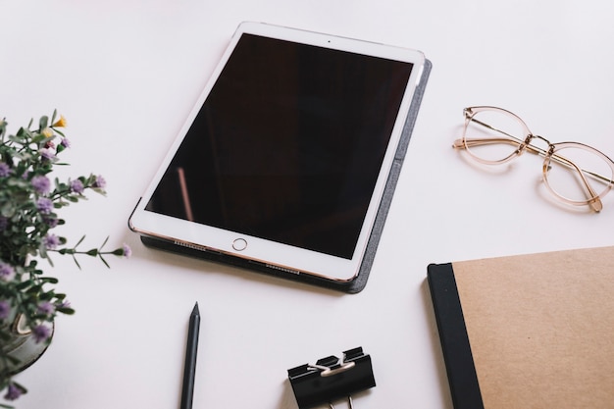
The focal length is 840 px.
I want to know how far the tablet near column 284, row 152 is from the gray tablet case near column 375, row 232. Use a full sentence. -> The direct distance between the tablet near column 284, row 152 and the gray tablet case near column 375, row 232 works out to 10.7 cm.
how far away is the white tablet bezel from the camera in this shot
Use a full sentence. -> The white tablet bezel appears at a camera distance of 67.2 cm.
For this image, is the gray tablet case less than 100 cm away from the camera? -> Yes
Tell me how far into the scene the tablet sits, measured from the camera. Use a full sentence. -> Looking through the camera, the tablet is about 72.4 cm away.
